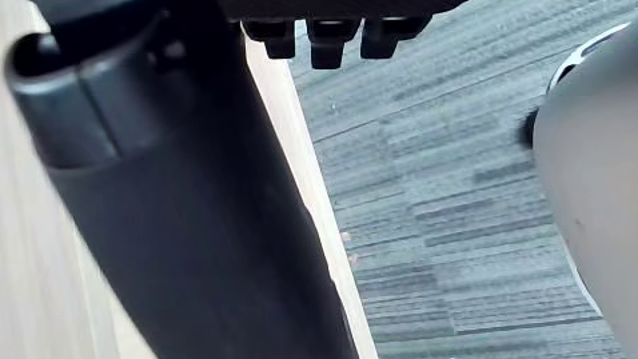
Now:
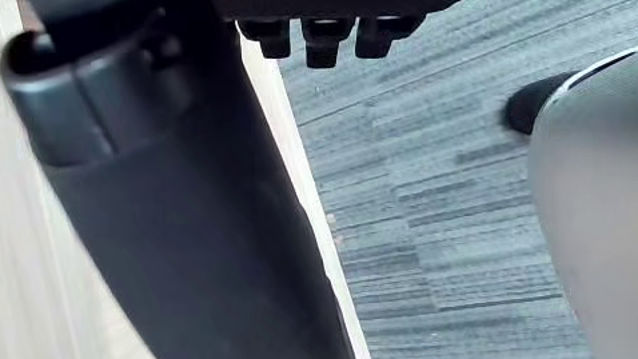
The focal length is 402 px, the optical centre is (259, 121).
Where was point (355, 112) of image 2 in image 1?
[370, 130]
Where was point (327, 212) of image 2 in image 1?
[342, 230]
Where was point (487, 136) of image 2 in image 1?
[506, 155]
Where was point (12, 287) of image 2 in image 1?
[36, 288]
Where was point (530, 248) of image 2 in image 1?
[552, 270]
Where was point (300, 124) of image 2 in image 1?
[315, 141]
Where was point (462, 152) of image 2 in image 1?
[480, 171]
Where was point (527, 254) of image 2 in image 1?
[549, 276]
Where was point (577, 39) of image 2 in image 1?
hidden
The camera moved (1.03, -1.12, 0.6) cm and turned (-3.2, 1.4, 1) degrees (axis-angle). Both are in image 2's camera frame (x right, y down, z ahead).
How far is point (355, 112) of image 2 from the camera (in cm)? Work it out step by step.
In image 1: (370, 130)
Lens distortion: small
With the camera's turn undone = (370, 130) rotated by (3.2, -1.4, -1) degrees = (359, 106)
Shift in y = 106 - 112 = -6 px, too small to triangulate
Depth ≈ 63.9 cm
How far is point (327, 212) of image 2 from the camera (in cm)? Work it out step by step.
In image 1: (342, 230)
Lens distortion: small
With the camera's turn undone = (342, 230) rotated by (3.2, -1.4, -1) degrees = (332, 204)
Shift in y = 204 - 212 = -8 px, too small to triangulate
Depth ≈ 66.4 cm
